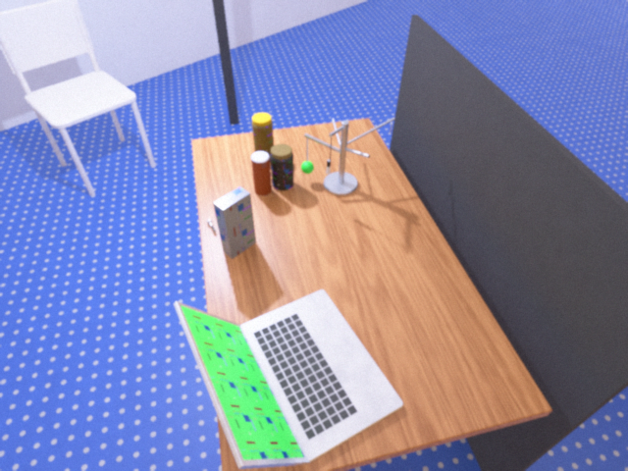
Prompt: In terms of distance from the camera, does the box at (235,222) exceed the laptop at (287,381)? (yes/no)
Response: yes

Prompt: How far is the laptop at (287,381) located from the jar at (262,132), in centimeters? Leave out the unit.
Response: 78

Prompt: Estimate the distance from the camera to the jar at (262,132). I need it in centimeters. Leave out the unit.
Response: 135

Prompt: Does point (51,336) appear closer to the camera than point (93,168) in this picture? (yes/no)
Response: yes

